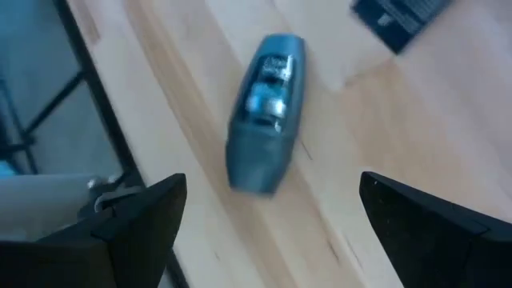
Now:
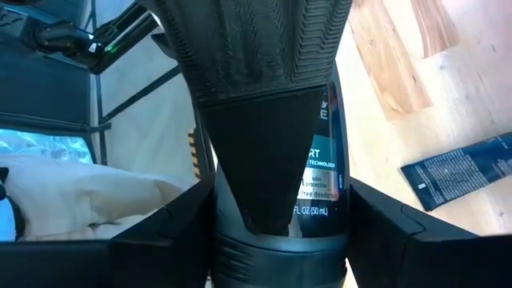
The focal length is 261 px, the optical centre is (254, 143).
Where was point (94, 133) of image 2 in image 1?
[17, 151]
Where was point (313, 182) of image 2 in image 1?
moved
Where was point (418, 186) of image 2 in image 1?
[378, 22]
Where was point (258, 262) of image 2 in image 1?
moved
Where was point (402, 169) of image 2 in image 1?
[353, 5]
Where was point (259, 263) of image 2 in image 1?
moved
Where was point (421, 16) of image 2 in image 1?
out of view
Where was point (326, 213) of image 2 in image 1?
moved
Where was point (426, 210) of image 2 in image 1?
[397, 50]
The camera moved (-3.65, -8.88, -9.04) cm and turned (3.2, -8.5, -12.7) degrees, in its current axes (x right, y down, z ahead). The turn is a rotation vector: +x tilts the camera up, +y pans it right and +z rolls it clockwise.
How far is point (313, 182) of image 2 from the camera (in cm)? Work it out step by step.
Same point in image 1: it moved, so can't triangulate
Estimated depth ≈ 7.1 cm
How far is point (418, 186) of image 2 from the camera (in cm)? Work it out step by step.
Same point in image 1: (378, 22)
Lens distortion: small
Corrected for the turn = (378, 22) rotated by (-3.2, 8.5, 12.7) degrees = (450, 65)
Disparity in y = 65 - 186 = -121 px
Pixels from centre = 65 - 143 = -78 px
Depth = (focal length * move down - pixels from centre * move ahead) / disparity = (261 * (-8.88) - (-78) * (-9.04)) / (-121) = (-2317.68 - 705.12) / (-121) = -3022.8 / (-121) = 25.0 cm
